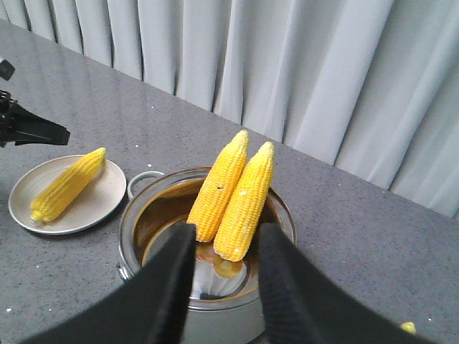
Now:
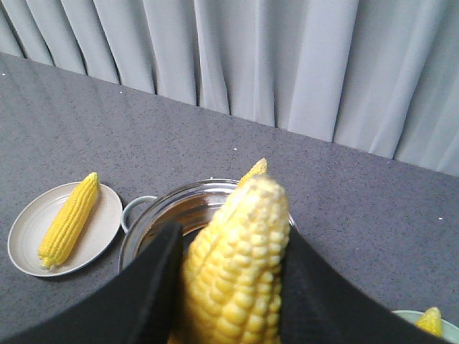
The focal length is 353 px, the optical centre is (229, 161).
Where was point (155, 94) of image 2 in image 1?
[173, 95]
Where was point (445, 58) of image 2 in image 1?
[449, 98]
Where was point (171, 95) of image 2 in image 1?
[189, 98]
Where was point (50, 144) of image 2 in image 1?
[66, 119]
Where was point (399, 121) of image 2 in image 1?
[399, 153]
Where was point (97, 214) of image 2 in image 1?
[100, 188]
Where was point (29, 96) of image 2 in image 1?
[54, 75]
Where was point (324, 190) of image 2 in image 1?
[319, 206]
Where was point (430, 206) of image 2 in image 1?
[418, 237]
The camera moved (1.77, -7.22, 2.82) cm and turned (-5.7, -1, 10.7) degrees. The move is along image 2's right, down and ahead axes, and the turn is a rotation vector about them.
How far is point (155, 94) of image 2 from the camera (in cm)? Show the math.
Match in image 1: (173, 95)
Lens distortion: small
Without the rotation = (173, 95) rotated by (5.7, 1, -10.7) degrees = (163, 70)
Shift in y = 70 - 94 = -24 px
Pixels from centre = 70 - 161 = -91 px
Depth = (focal length × move down - pixels from centre × move ahead) / shift = (353 × (-7.22) - (-91) × 2.82) / (-24) = (-2548.66 - (-256.62)) / (-24) = -2292.04 / (-24) = 95.5 cm
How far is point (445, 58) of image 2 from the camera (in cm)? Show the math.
Match in image 1: (449, 98)
Lens distortion: small
Without the rotation = (449, 98) rotated by (5.7, 1, -10.7) degrees = (445, 18)
Shift in y = 18 - 58 = -40 px
Pixels from centre = 18 - 161 = -143 px
Depth = (focal length × move down - pixels from centre × move ahead) / shift = (353 × (-7.22) - (-143) × 2.82) / (-40) = (-2548.66 - (-403.26)) / (-40) = -2145.4 / (-40) = 53.6 cm
